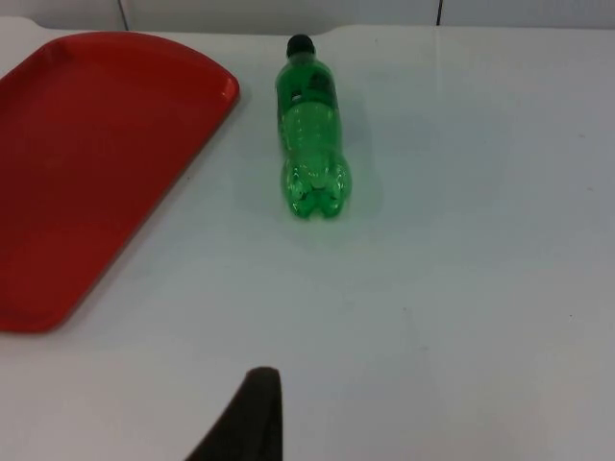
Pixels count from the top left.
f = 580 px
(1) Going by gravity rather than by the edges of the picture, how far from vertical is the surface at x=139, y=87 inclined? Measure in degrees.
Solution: Approximately 89°.
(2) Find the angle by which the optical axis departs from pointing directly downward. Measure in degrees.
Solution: Approximately 42°.
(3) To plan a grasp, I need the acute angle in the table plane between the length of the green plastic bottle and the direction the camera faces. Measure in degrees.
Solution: Approximately 2°.
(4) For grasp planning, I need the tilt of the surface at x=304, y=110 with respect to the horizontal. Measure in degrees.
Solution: Approximately 12°.
